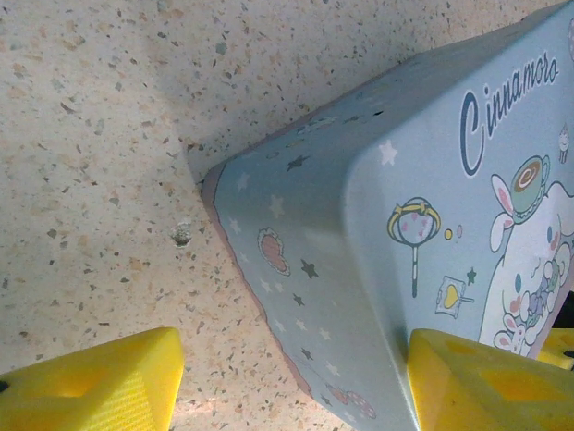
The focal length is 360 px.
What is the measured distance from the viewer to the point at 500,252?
12.2cm

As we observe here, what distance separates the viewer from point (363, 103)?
0.418 feet

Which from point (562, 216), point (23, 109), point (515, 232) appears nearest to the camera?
point (23, 109)

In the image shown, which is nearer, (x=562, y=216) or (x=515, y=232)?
(x=515, y=232)

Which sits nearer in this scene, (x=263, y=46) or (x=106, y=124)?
(x=106, y=124)

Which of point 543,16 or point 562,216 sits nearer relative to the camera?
point 543,16

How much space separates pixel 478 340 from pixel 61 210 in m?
0.138

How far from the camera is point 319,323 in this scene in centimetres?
11.0

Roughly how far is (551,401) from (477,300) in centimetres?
5.7

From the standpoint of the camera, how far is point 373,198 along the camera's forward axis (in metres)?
0.079

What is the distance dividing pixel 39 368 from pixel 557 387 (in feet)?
0.314

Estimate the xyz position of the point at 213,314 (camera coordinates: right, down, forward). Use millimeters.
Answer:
(-29, 39, 141)

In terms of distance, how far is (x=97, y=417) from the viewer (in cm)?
5.6

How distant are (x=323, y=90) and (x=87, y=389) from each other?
0.145 meters

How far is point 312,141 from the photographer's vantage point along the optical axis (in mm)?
103

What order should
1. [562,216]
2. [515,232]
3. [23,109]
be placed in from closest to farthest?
1. [23,109]
2. [515,232]
3. [562,216]

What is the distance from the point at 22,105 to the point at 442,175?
0.384ft

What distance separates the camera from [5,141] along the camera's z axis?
0.322ft

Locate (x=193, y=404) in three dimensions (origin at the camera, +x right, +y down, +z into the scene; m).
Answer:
(-0.036, 0.073, 0.139)

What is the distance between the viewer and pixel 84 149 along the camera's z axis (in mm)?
110

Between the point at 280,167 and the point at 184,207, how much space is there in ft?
0.163

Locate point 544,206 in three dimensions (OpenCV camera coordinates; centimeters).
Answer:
(10.6, -0.4, 14.6)

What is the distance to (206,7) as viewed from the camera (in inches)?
5.12
